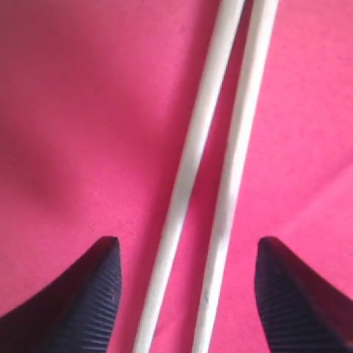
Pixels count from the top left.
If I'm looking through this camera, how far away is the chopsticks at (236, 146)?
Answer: Roughly 12.2 cm
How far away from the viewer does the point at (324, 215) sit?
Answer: Roughly 13.3 cm
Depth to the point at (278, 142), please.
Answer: Roughly 12.3 cm
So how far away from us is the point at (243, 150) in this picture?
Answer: Roughly 12.3 cm
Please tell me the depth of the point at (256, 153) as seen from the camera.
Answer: Roughly 12.5 cm
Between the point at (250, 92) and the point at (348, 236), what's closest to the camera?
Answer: The point at (250, 92)
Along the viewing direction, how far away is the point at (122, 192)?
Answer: Roughly 13.2 cm
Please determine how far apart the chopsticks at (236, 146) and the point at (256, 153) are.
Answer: Roughly 0.9 cm
